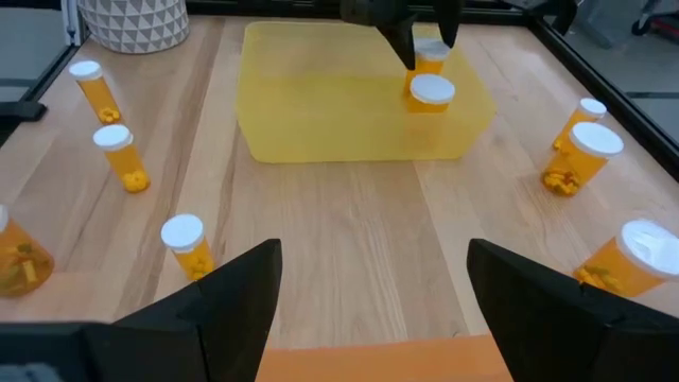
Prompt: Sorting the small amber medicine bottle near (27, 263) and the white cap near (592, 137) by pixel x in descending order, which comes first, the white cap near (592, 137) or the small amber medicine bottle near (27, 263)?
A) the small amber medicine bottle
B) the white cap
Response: B

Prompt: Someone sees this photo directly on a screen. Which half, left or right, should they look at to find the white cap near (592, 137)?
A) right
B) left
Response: A

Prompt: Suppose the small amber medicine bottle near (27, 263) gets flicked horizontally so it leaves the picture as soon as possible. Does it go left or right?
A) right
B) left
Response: B

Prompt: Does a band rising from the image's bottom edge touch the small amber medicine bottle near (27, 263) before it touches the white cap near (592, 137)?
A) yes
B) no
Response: A

